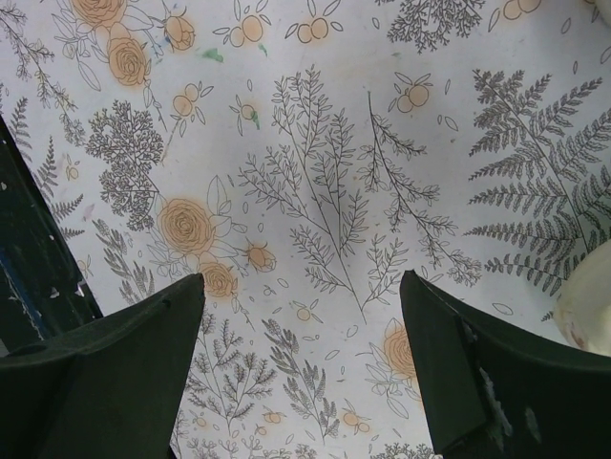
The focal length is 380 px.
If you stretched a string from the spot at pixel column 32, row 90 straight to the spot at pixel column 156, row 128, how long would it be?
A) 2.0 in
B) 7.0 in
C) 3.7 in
C
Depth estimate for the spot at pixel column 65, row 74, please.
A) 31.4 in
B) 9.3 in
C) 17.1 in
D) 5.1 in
B
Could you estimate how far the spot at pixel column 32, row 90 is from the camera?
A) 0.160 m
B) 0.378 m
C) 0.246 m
C
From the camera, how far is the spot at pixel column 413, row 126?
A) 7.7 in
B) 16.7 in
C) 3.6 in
A
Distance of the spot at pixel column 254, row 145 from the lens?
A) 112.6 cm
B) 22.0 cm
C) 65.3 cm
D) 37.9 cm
B
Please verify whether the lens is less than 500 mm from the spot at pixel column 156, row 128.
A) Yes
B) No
A
